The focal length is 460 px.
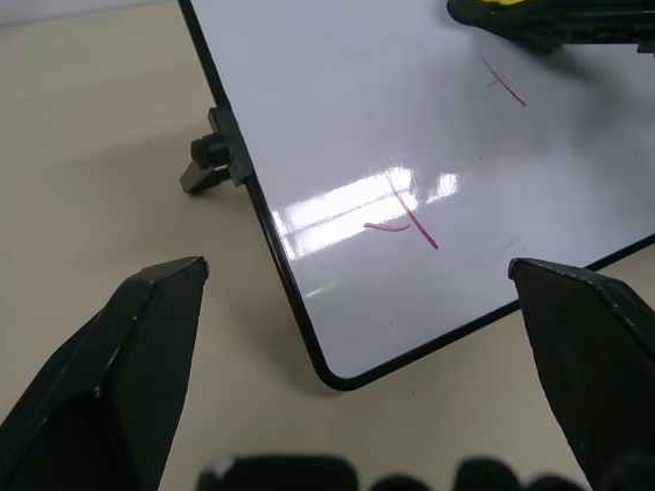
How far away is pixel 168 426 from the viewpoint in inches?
3.11

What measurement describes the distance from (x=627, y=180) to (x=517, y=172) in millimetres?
71

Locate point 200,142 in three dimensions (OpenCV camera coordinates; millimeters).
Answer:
(-49, -40, 178)

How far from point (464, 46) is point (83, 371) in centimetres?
23.2

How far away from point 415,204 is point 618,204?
0.120m

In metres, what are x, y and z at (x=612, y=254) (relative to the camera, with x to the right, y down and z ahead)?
(0.146, 0.005, 0.236)

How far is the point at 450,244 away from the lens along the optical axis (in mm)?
210

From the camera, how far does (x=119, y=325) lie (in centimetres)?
6.6

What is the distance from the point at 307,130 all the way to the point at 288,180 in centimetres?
2.5

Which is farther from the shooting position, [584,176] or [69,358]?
[584,176]

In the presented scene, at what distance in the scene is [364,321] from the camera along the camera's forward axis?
193 millimetres

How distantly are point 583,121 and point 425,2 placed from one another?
0.348 feet

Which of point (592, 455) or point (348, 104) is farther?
point (348, 104)

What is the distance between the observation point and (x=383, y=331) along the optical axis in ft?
0.636

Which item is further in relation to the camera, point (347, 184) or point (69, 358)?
point (347, 184)

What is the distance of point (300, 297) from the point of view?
187mm

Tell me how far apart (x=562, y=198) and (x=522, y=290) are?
0.156 meters

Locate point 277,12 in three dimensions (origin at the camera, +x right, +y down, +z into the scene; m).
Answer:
(-0.022, -0.104, 0.202)

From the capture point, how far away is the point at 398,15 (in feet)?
0.732

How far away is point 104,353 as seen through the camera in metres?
0.062

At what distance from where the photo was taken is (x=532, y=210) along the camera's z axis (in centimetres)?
22.7
